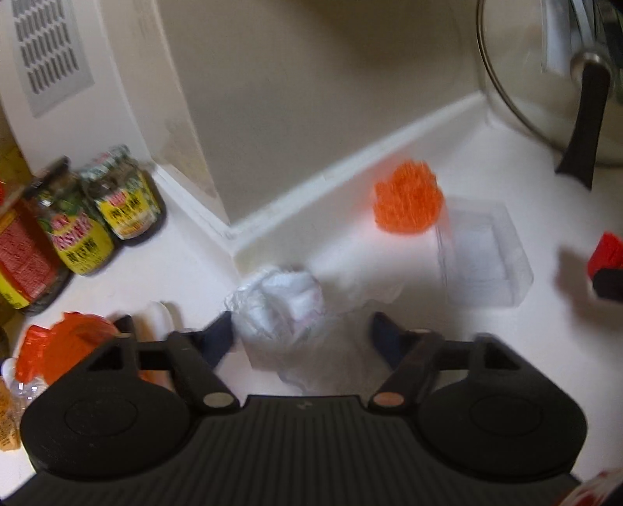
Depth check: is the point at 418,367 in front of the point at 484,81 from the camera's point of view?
Yes
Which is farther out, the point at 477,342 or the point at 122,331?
point at 122,331
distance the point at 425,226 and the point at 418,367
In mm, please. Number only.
158
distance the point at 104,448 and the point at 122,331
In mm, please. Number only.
184
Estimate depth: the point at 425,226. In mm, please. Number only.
211
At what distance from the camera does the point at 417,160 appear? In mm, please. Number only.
255
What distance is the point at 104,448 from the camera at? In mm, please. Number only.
36
